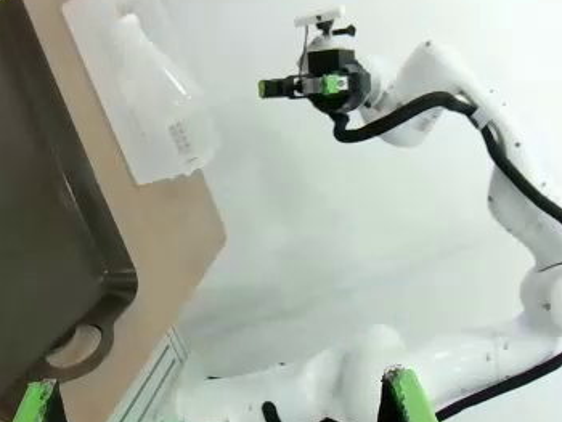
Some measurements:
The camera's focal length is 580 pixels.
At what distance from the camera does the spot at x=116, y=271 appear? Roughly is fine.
61 cm
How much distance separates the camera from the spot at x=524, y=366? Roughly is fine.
84 cm
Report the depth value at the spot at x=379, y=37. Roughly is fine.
151 cm
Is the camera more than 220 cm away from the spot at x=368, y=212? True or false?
false
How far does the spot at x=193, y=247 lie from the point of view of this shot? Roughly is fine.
88 cm
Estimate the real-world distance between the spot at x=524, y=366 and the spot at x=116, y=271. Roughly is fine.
63 cm
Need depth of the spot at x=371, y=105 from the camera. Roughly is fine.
92 cm
